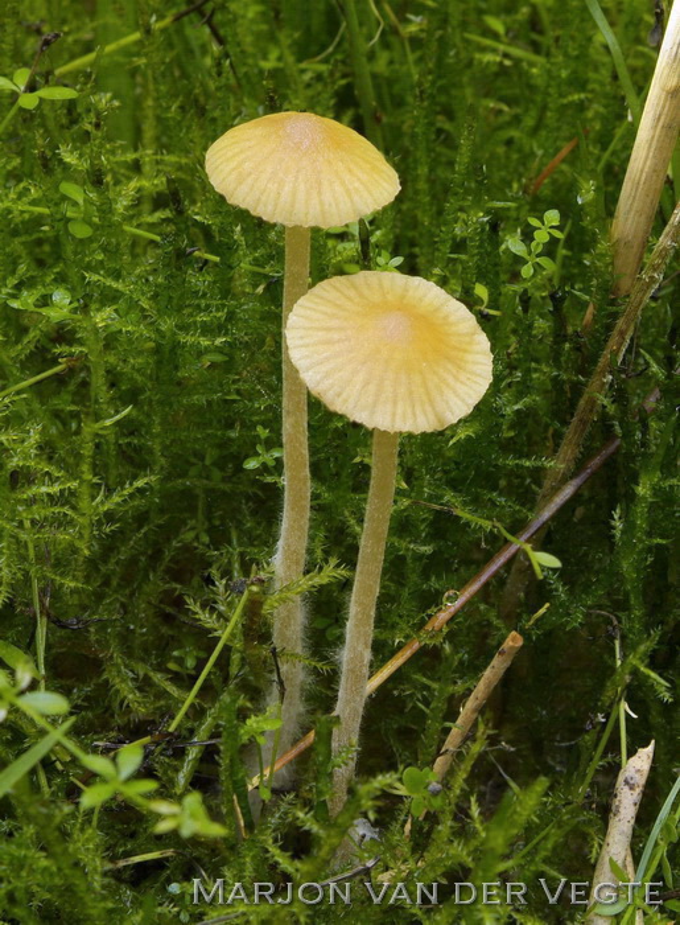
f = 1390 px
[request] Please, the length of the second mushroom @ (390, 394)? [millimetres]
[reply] 40
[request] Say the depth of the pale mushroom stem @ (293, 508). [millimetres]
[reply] 115
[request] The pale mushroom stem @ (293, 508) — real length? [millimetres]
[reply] 43
